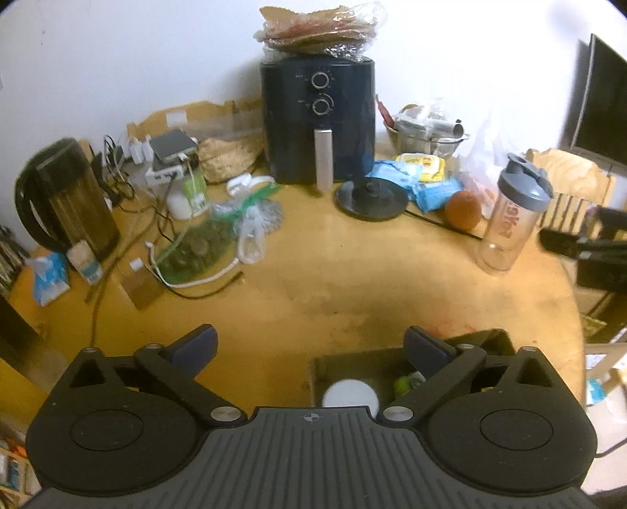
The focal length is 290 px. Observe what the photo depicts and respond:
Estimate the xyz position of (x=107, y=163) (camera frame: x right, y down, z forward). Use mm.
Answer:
(-655, -312, 730)

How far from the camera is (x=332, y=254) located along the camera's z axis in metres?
0.495

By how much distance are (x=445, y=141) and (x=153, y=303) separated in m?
0.717

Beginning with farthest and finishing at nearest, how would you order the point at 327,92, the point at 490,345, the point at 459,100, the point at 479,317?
the point at 459,100 → the point at 327,92 → the point at 479,317 → the point at 490,345

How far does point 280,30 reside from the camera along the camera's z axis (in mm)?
401

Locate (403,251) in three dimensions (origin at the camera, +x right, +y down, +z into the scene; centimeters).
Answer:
(16.2, -1.6, 49.1)

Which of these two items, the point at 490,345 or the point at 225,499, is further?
the point at 490,345

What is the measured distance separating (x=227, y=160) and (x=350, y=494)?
30.97 inches

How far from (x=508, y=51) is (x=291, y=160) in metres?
0.910

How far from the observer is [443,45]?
2.211 feet

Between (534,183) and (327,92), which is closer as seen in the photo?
(534,183)

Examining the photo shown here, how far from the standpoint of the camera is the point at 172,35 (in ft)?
2.123

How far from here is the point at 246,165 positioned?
71.9 cm

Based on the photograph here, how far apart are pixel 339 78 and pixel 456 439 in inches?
22.71

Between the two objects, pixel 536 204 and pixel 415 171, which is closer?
pixel 536 204

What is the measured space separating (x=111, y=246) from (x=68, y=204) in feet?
0.472

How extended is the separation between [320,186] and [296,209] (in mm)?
67

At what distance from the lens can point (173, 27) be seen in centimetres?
63.0

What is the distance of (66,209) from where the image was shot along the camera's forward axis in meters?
0.414

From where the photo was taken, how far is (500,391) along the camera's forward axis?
61mm

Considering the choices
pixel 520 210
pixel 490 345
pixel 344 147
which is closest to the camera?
pixel 490 345

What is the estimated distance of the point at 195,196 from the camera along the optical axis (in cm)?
56.8

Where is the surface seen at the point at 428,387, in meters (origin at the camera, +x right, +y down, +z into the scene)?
(0.032, 0.035, 0.070)
